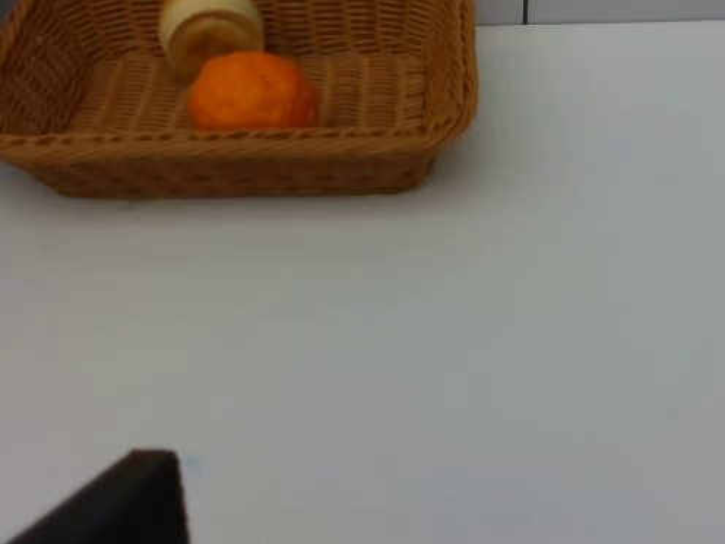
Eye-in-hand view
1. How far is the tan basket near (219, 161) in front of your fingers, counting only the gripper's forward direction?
381 mm
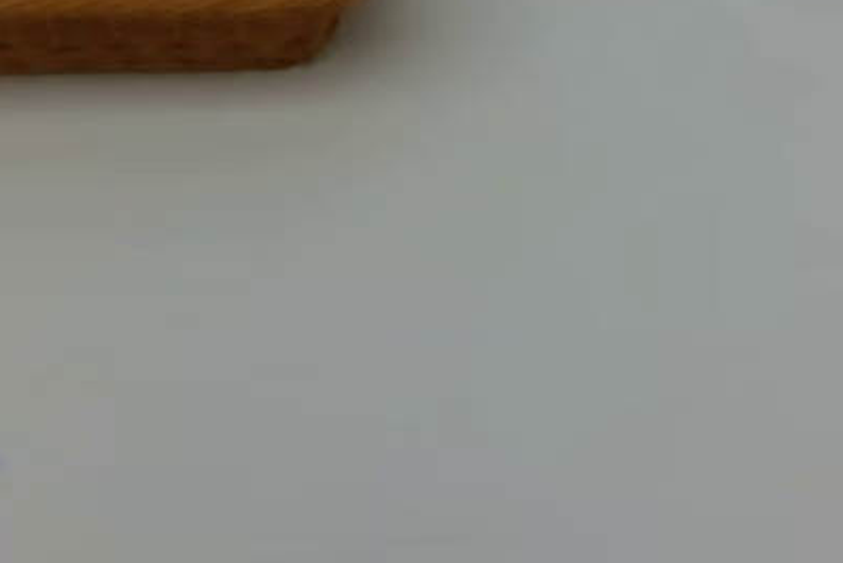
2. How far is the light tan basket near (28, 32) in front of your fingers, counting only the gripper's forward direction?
392 mm
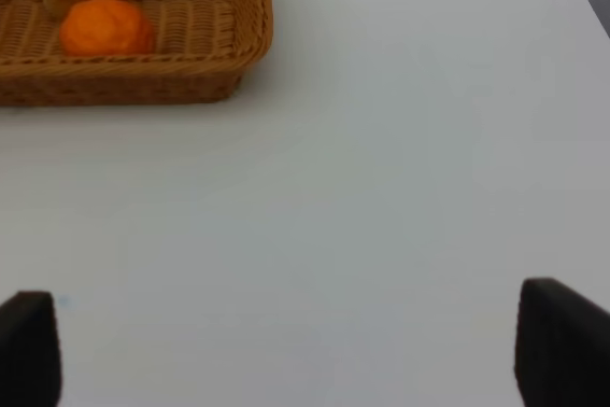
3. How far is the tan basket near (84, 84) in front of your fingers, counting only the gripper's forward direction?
392 mm
